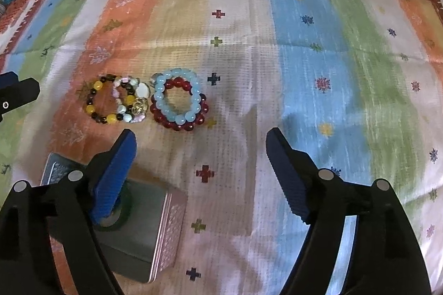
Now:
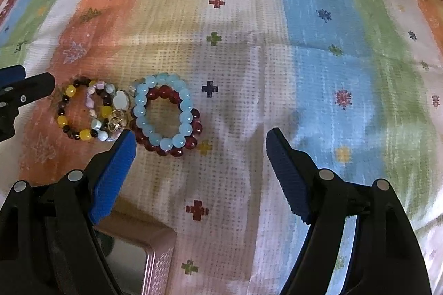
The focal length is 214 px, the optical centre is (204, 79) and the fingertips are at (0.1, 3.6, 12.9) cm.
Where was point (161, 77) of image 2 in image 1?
[175, 70]
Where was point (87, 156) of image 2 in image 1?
[111, 138]
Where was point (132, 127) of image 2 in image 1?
[152, 110]
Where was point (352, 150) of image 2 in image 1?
[334, 126]
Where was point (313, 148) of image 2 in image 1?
[298, 123]
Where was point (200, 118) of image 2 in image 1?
[207, 101]
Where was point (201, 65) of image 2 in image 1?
[206, 62]
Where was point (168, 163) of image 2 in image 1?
[181, 137]
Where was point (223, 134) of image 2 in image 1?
[225, 112]
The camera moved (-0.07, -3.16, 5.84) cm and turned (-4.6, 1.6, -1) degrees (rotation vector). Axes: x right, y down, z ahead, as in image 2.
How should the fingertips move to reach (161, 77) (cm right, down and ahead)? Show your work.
Same point in image 1: (175, 70)
Lens distortion: small
With the camera's turn undone = (175, 70) rotated by (4.6, -1.6, 1) degrees = (169, 52)
Shift in y = 52 - 77 = -25 px
Pixels from centre = 52 - 79 = -27 px
Depth = (focal length × move down - pixels from centre × move ahead) / shift = (214 × (-3.16) - (-27) × 5.84) / (-25) = (-676.24 - (-157.68)) / (-25) = -518.56 / (-25) = 20.7 cm
Right of the camera ≈ -4.3 cm
Down from the camera ≈ -0.3 cm
From the fingertips = (right, down, depth) - fingertips = (-4.3, -0.3, 20.7) - (0.1, 3.6, 12.9) = (-4.4, -3.9, 7.8) cm
If I closed now, would that point be between the fingertips? no
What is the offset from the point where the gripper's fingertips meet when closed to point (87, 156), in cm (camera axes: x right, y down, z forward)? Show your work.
Same point in image 1: (111, 138)
Lens distortion: too large to triangulate
Depth ≈ 19.2 cm
Right of the camera ≈ -12.4 cm
Down from the camera ≈ 8.2 cm
From the fingertips = (right, down, depth) - fingertips = (-12.4, 8.2, 19.2) - (0.1, 3.6, 12.9) = (-12.5, 4.6, 6.3) cm
If I closed now, would that point be between the fingertips? no
